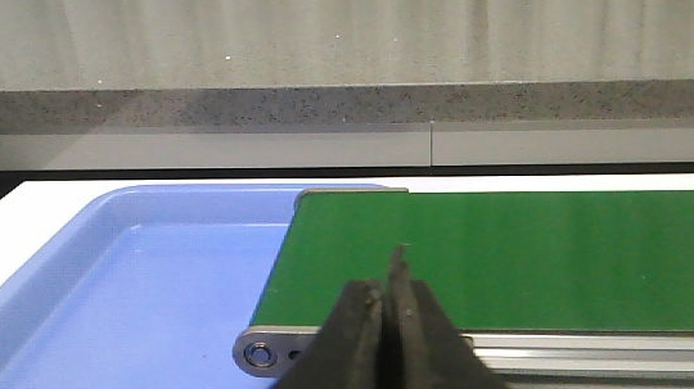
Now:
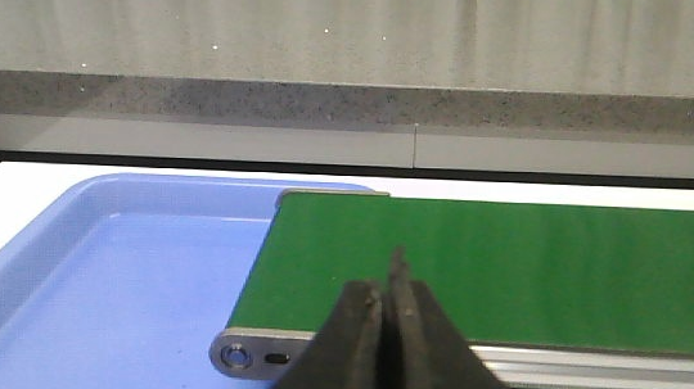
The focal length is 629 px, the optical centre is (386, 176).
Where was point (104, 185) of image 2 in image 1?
[124, 198]
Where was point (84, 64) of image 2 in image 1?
[100, 81]
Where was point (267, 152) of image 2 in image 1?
[284, 158]
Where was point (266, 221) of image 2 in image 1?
[287, 224]
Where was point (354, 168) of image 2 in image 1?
[371, 170]
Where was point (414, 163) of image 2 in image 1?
[432, 161]
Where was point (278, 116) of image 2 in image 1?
[293, 121]
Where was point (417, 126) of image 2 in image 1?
[432, 123]
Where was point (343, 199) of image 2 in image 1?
[361, 197]
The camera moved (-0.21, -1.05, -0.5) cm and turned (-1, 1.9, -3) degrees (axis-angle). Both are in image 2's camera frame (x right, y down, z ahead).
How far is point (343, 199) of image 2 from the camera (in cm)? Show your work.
Match in image 1: (361, 197)
Lens distortion: small
Without the rotation = (361, 197) rotated by (1, -1.9, 3) degrees = (339, 184)
Shift in y = 184 − 199 = -15 px
Pixels from centre = 184 − 176 = 8 px
Depth = (focal length × move down − pixels from centre × move ahead) / shift = (629 × (-1.05) − 8 × (-0.5)) / (-15) = (-660.45 − (-4)) / (-15) = -656.45 / (-15) = 43.8 cm
